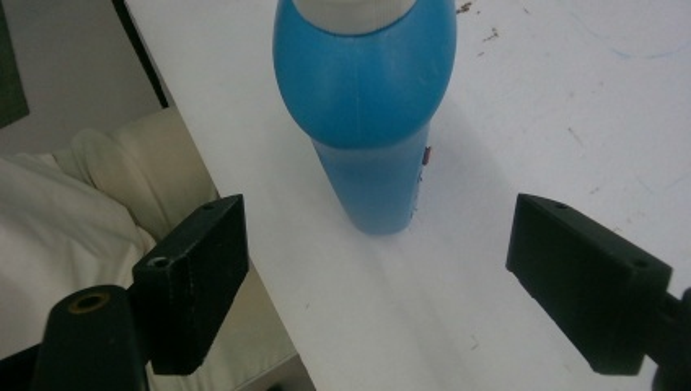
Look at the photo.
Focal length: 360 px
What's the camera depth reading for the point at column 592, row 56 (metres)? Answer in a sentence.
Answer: The point at column 592, row 56 sits about 0.255m away.
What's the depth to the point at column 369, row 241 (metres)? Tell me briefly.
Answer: Roughly 0.242m.
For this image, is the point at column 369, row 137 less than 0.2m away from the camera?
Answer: Yep.
